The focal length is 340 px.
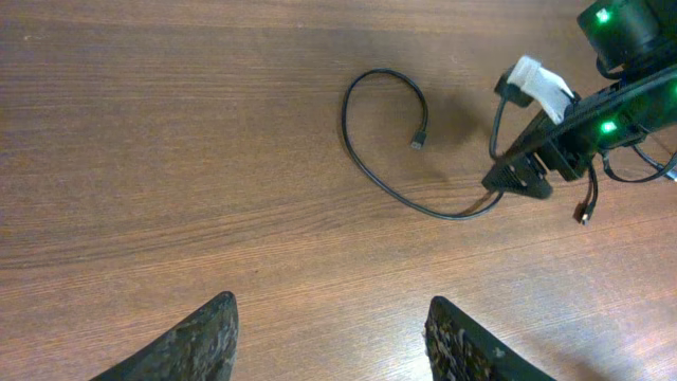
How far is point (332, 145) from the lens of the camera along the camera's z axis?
1.411 feet

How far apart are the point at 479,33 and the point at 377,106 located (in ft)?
0.829

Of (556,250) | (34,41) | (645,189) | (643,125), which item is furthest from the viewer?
(645,189)

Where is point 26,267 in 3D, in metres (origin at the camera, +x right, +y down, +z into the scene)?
(-0.284, 0.069, 0.309)

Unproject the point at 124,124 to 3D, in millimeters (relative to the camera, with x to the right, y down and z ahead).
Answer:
(-233, -72, 369)

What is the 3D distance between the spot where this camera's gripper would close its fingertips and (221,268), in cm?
28.9

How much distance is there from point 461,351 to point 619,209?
623 mm

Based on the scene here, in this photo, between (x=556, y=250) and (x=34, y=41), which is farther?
(x=556, y=250)

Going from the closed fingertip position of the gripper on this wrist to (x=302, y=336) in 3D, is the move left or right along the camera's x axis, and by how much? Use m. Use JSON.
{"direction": "left", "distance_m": 0.038}

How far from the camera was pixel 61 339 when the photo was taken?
301 millimetres

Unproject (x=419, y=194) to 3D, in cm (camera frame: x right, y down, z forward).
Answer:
(10.3, 0.4, 44.4)

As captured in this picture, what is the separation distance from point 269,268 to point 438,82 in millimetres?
359

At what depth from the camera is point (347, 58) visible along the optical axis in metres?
0.475

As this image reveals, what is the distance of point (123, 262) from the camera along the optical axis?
0.331 m

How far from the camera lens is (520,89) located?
0.363 metres

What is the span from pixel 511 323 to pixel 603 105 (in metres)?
0.271

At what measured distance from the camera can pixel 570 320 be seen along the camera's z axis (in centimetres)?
45.2

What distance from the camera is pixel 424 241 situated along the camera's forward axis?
426 millimetres

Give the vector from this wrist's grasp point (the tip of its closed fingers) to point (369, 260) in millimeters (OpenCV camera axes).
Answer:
(36, 47, 304)

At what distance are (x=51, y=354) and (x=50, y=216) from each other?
12.4 centimetres

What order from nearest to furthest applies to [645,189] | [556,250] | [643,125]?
1. [643,125]
2. [556,250]
3. [645,189]

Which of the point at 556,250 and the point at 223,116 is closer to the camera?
the point at 223,116

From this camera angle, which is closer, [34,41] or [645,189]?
[34,41]

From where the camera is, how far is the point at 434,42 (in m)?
0.529

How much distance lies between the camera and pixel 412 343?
15.18 inches

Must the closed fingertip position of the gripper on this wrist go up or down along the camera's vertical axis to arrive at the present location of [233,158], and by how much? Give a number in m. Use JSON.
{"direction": "up", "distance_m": 0.071}

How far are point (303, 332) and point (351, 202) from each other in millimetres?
155
